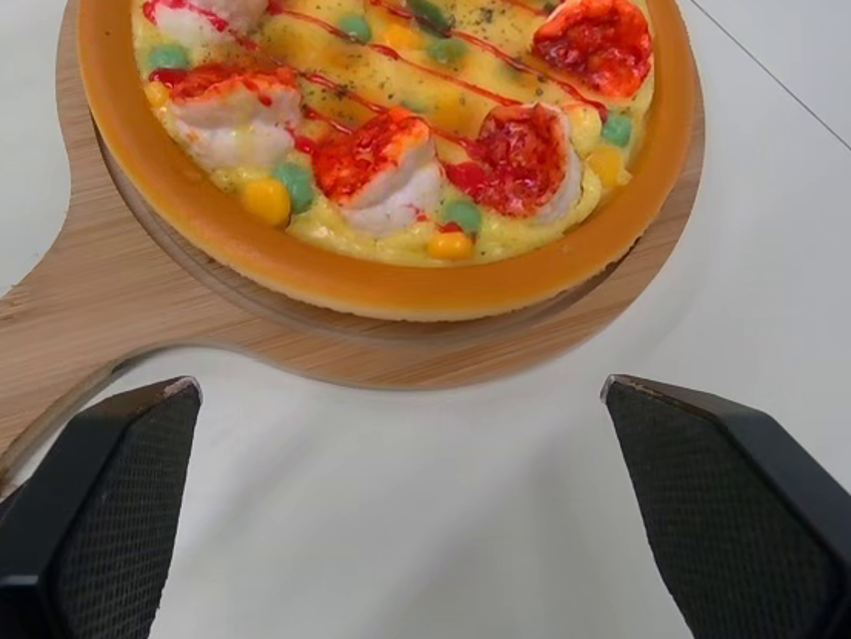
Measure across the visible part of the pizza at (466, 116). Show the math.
True span ~ 13.1 cm
Opposite edges: (156, 116), (648, 116)
Span in the image = 648 - 156 = 492 px
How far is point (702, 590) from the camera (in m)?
0.08
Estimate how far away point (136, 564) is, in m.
0.07
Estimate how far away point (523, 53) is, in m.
0.16
